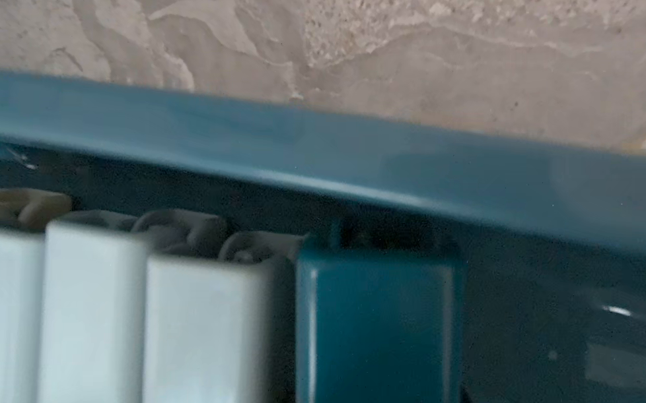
For this image, determine the depth of the teal bar at pixel (x=376, y=369).
[1] 3.4 cm
[2] 7.2 cm
Answer: [2]
What depth would a depth sensor at the camera report for the spot at pixel (x=109, y=284)?
[1] 13.9 cm
[2] 6.6 cm
[3] 9.6 cm
[4] 20.1 cm
Answer: [3]
whats closer to the camera the spot at pixel (x=58, y=376) or the spot at pixel (x=416, y=354)
[1] the spot at pixel (x=58, y=376)
[2] the spot at pixel (x=416, y=354)
Answer: [2]
